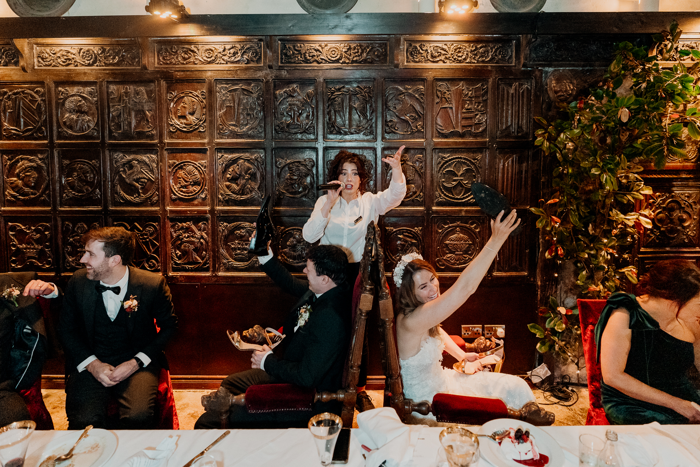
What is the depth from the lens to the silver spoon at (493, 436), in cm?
135.5
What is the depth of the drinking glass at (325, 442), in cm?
118.0
